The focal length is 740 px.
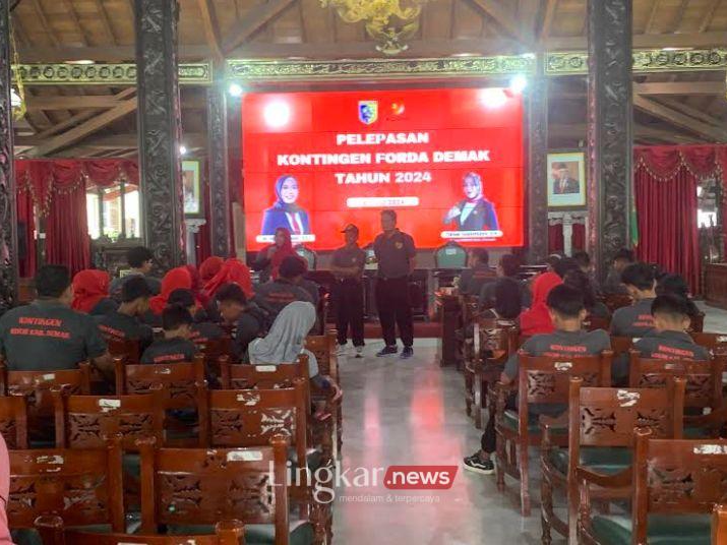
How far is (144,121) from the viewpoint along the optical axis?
622 centimetres

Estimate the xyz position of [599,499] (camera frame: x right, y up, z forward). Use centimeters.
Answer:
(84, -81, 263)

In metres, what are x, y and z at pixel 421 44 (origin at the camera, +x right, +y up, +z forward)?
(0.85, 3.35, 10.87)

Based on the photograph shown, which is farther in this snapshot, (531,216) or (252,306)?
(531,216)

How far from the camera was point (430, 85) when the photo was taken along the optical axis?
452 inches

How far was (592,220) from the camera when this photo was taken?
6214mm

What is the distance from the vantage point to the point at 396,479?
3885mm

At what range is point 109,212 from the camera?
14128mm

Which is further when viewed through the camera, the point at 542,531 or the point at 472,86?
the point at 472,86

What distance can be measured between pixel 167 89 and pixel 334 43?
17.0ft

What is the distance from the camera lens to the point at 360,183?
37.5 ft

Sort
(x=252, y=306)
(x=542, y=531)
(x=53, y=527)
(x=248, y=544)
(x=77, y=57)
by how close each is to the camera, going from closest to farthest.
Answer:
(x=53, y=527) → (x=248, y=544) → (x=542, y=531) → (x=252, y=306) → (x=77, y=57)

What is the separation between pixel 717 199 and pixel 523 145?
173 inches

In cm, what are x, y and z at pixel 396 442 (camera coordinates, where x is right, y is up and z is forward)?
(20, -103, 451)

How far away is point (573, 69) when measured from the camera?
10685 mm

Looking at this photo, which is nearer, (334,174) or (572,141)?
(334,174)

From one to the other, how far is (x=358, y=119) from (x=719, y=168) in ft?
19.5

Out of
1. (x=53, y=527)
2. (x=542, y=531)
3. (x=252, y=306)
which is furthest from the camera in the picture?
(x=252, y=306)

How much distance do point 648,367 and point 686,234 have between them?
37.2ft

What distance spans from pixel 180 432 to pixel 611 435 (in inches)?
70.1

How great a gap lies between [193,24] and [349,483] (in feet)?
28.2

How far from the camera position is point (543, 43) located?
1069 cm

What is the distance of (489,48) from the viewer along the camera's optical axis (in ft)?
35.9
